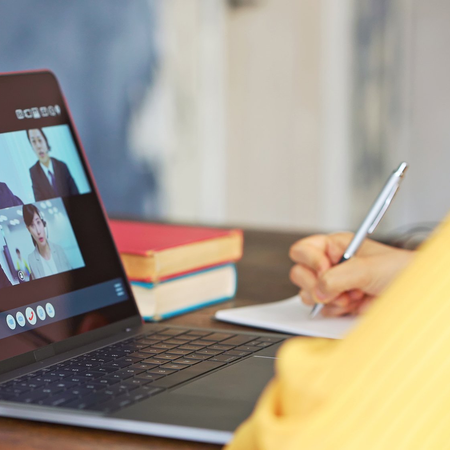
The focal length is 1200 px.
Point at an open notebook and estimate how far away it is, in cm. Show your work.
Location: (287, 319)
Edges: (217, 311), (351, 326)
Size in the image = sqrt((351 - 217)**2 + (326 - 311)**2) = 135 px
Actual size ~ 10.7 cm
Depth = focal length * actual size / size in the image = 1200 * 10.7 / 135 = 95.1 cm
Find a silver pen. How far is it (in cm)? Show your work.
Location: (371, 220)
Edges: (310, 316), (406, 163)
Size in the image = sqrt((406 - 310)**2 + (316 - 163)**2) = 181 px
Actual size ~ 14.6 cm
Depth = focal length * actual size / size in the image = 1200 * 14.6 / 181 = 96.8 cm
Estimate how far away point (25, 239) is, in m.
0.867
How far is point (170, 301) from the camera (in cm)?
97.9
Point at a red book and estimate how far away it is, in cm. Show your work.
Location: (173, 248)
Edges: (118, 248), (241, 248)
Size in the image = 241 - 118 = 123 px
Actual size ~ 10.4 cm
Depth = focal length * actual size / size in the image = 1200 * 10.4 / 123 = 101.5 cm
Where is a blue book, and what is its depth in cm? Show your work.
Location: (185, 292)
Edges: (137, 304), (237, 279)
Size in the image = sqrt((237 - 137)**2 + (304 - 279)**2) = 103 px
Actual size ~ 8.6 cm
Depth = focal length * actual size / size in the image = 1200 * 8.6 / 103 = 100.2 cm
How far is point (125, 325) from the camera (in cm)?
92.0
